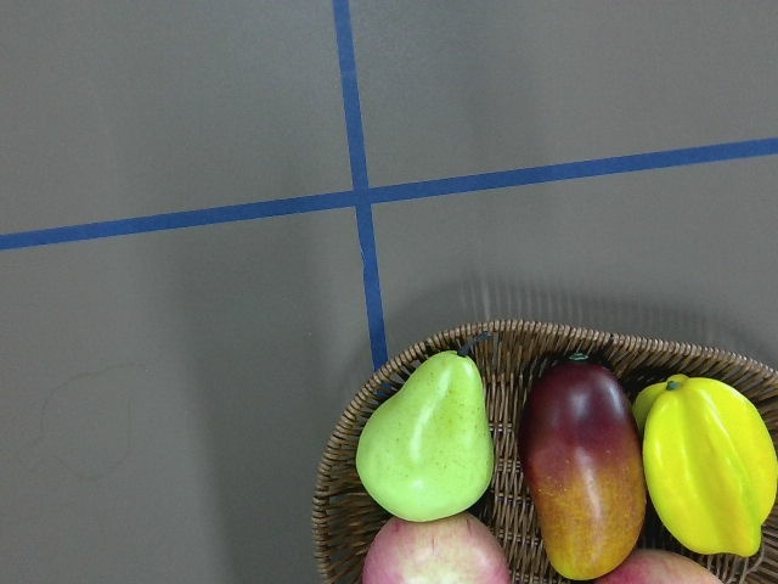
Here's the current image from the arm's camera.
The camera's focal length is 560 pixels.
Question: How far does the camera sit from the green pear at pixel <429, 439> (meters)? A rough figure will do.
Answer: 0.29 m

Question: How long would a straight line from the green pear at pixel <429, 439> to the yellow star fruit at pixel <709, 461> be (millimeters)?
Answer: 142 mm

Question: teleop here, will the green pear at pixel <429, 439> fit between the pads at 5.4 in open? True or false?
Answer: true

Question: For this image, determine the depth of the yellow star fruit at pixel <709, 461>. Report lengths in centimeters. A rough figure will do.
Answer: 28 cm

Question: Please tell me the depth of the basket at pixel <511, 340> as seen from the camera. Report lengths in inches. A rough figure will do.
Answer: 13 in

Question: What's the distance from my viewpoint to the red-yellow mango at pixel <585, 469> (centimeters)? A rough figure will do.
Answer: 29 cm

